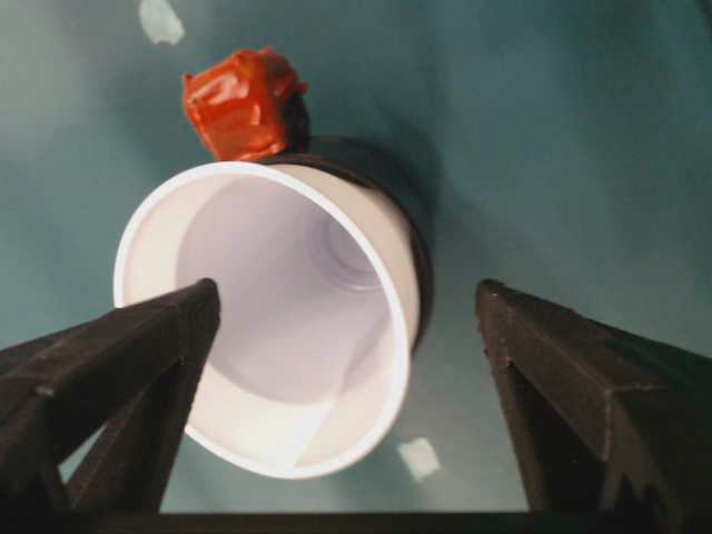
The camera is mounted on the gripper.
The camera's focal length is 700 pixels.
Find the white paper cup and give the pixel. Not visible? Then just say 'N/A'. -> 279,335
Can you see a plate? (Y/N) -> N
Find the distance between point 452,455 and the camera. Use mm. Number only. -> 277
